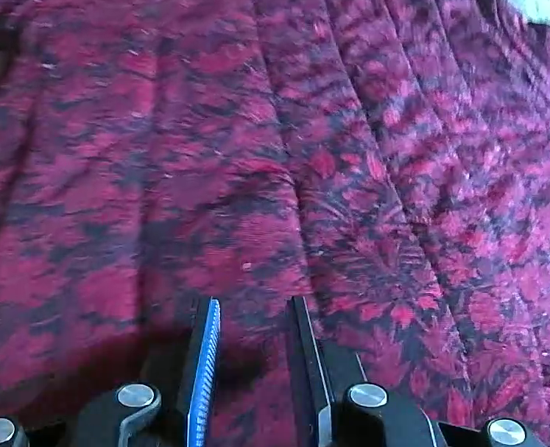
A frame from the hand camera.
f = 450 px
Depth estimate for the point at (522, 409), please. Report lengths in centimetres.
The camera is 15.0 cm from the point at (522, 409).

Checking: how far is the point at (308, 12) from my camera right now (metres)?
The point at (308, 12) sits about 0.262 m away.

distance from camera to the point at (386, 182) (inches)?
Around 7.8 in.

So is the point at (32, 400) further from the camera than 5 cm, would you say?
Yes

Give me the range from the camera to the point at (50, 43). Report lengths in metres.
Somewhere near 0.187 m.

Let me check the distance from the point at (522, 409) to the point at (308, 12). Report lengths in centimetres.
The distance is about 24.6 cm.

